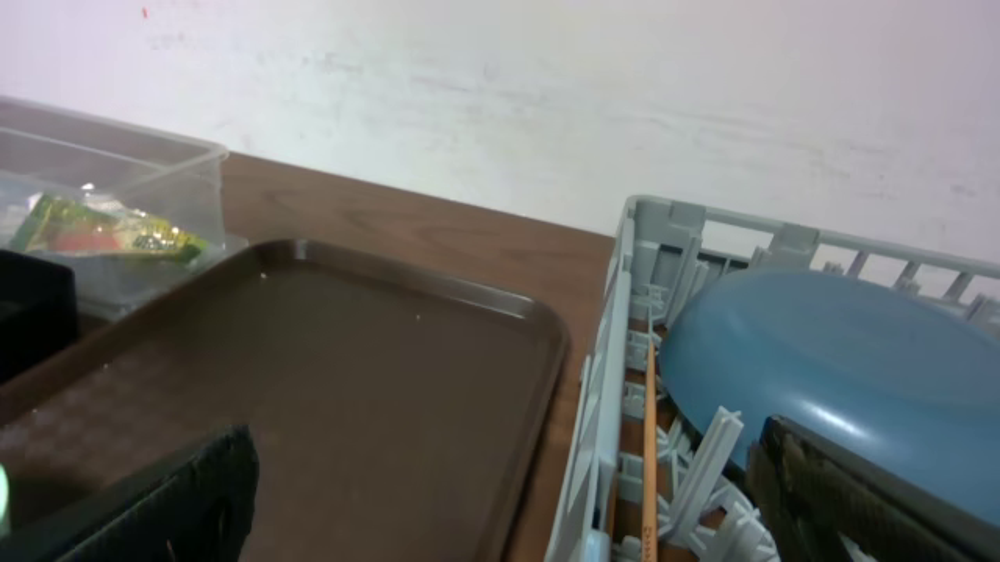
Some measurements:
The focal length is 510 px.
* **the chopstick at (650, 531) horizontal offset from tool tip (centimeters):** right 7.4
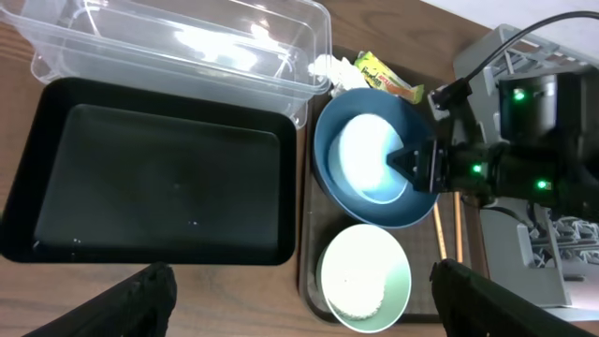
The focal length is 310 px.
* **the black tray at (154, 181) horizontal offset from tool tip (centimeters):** left 16.9
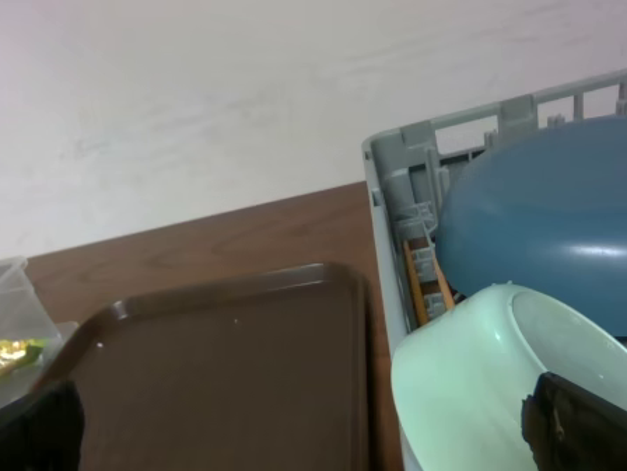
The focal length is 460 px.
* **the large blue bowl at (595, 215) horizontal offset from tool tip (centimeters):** right 15.3
